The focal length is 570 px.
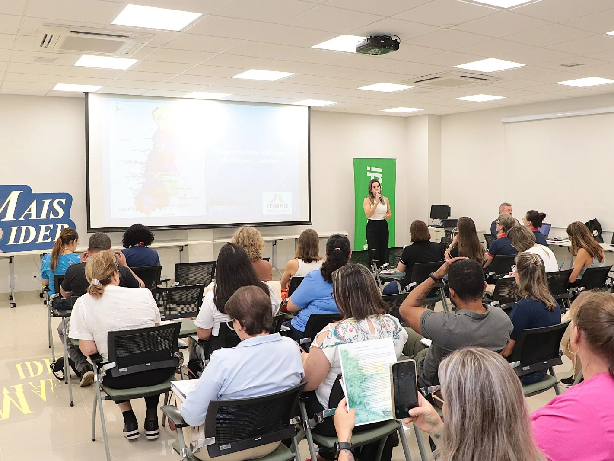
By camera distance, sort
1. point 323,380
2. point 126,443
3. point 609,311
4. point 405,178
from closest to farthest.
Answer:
point 609,311 → point 323,380 → point 126,443 → point 405,178

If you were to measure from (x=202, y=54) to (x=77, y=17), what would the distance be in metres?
1.60

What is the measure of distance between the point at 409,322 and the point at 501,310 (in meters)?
0.51

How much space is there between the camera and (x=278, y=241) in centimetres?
1092

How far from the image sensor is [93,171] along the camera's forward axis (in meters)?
8.96

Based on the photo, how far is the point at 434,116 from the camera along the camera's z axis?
12.1 m

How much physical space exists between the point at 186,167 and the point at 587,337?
848cm

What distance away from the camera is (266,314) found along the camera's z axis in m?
2.59

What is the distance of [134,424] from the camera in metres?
3.87

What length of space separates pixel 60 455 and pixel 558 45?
5712 millimetres

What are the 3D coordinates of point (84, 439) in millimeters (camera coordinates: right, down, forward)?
(-1498, 1411, 3870)

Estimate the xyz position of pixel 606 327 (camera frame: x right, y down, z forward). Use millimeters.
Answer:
(921, 298, 1720)

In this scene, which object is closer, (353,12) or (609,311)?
(609,311)

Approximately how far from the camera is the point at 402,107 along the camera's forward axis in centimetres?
1072

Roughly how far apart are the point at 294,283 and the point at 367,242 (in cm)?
627

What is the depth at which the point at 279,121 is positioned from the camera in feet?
33.6

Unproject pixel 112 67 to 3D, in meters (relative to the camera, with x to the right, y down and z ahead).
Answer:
(-2.31, -1.93, 6.78)

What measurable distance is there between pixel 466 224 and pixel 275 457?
388 centimetres

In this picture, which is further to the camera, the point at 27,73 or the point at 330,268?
the point at 27,73

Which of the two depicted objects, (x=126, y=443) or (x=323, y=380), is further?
(x=126, y=443)

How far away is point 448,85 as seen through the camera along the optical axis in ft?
26.5

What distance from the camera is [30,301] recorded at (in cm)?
849

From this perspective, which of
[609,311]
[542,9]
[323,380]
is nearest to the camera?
[609,311]
